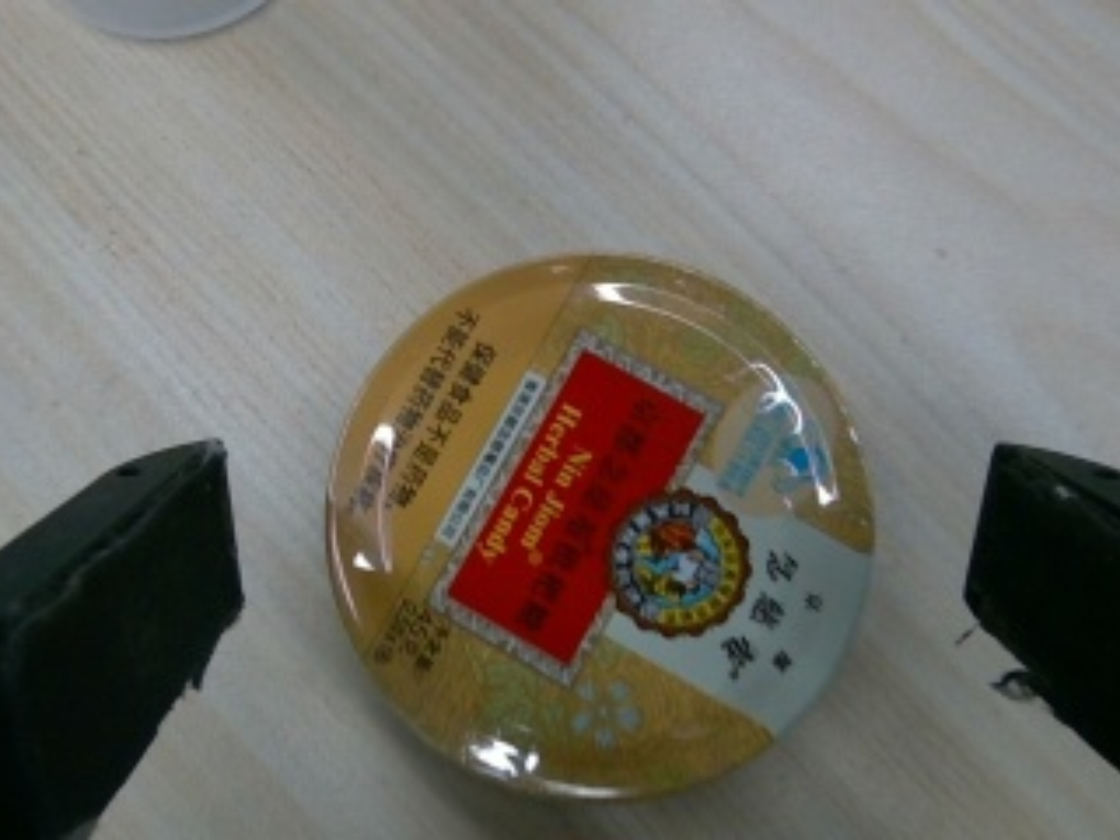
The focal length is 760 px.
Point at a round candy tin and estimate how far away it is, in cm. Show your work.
Location: (603, 530)
Edges: (327, 526), (873, 526)
Span in the image = 873 - 327 = 546 px
Actual span ≈ 7.2 cm
Depth = focal length × actual span / span in the image = 760 × 7.2 / 546 = 10.0 cm
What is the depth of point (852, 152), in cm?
12.4
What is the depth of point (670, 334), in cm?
10.2
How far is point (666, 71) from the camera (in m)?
0.127
